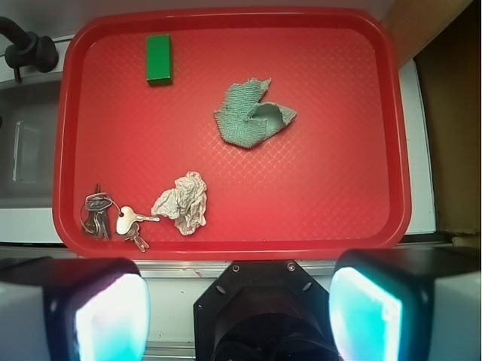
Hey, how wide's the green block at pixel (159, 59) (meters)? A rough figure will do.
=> 0.03 m
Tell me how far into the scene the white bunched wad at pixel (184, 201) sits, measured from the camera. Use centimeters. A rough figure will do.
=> 29 cm
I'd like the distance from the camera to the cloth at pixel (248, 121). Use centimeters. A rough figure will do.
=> 30 cm
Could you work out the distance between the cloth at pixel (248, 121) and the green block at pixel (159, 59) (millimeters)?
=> 140 mm
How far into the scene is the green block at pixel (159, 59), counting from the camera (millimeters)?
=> 309 mm
